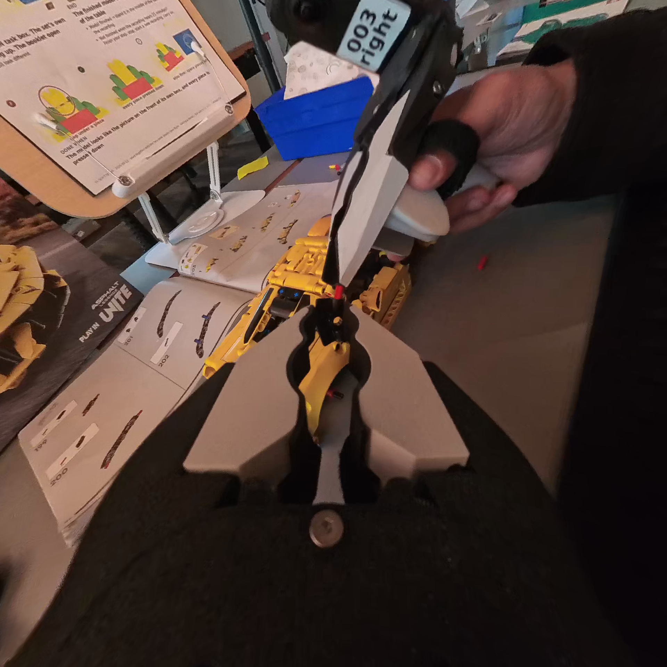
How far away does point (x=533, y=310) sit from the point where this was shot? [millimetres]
214 mm.
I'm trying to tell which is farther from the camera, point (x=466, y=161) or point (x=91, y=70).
Point (x=91, y=70).
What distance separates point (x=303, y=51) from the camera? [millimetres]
547 mm.
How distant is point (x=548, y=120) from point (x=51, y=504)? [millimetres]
467 mm.
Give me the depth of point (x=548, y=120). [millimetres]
166 mm.
